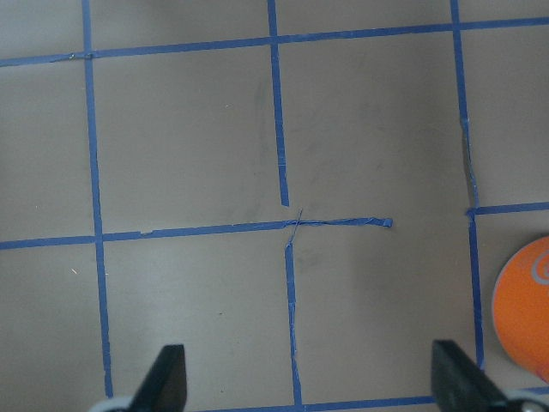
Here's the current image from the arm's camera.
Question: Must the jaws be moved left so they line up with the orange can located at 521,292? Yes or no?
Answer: No

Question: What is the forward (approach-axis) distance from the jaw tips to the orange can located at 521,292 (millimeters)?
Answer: About 291 mm

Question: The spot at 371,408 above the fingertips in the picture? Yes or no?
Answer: No

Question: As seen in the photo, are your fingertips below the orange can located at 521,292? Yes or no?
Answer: Yes

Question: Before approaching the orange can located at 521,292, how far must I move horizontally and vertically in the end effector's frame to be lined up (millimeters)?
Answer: 266 mm right, 70 mm down

